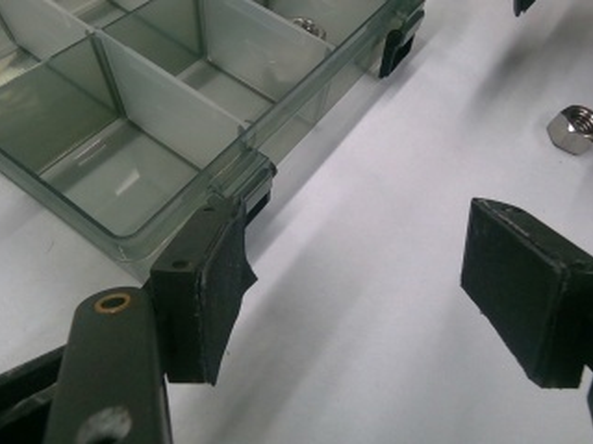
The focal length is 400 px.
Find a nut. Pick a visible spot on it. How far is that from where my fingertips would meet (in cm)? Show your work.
Where the fingertips would meet: at (351, 229), depth ≈ 11.2 cm
Nut: at (575, 128), depth ≈ 18.8 cm
Ahead = object depth - fingertip depth = 18.8 - 11.2 = 7.6 cm
Right of the fingertips ≈ 11.2 cm
Down from the fingertips ≈ -4.6 cm
Total distance = sqrt(ahead^2 + right^2 + down^2) = sqrt(7.6^2 + 11.2^2 + (-4.6)^2) = 14.3 cm
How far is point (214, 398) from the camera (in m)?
0.123
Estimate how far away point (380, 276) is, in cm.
15.1
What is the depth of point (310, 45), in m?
0.148
